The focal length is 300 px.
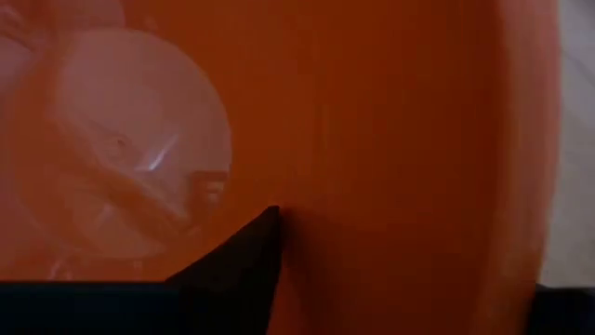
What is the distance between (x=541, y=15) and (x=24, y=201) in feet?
0.748

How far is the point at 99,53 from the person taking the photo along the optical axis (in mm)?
129

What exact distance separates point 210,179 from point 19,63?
0.093 metres

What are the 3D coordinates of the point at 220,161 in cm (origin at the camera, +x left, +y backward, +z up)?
(3.3, -13.0, 0.3)

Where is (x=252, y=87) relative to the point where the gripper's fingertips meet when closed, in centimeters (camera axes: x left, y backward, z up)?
(3.0, -1.8, 5.3)

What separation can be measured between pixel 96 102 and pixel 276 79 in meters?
0.079

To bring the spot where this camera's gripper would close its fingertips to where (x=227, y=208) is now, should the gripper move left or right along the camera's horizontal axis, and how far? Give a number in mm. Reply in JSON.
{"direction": "left", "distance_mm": 41}

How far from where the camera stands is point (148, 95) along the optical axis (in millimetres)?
129

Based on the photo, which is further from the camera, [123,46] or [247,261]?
[123,46]

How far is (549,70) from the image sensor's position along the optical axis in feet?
0.392

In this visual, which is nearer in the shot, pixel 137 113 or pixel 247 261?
pixel 247 261

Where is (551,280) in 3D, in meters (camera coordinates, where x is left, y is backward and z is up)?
(-0.104, -0.123, -0.045)

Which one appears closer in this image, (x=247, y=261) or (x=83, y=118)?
(x=247, y=261)

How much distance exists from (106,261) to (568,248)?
19.7cm

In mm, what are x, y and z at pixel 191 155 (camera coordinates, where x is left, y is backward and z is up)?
(46, -130, 6)

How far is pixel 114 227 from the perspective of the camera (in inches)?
5.25

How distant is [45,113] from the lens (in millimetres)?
131

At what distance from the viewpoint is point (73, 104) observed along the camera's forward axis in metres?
0.131

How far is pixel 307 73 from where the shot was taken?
0.124 meters

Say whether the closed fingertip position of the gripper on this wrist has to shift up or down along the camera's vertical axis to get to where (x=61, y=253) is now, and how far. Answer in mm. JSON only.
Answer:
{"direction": "down", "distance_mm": 20}

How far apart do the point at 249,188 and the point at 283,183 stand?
0.015 meters

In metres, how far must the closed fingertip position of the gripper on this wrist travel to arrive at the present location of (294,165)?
0.029

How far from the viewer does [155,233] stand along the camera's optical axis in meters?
0.132

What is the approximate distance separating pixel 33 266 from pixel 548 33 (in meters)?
0.240

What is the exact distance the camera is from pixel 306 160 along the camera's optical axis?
126mm
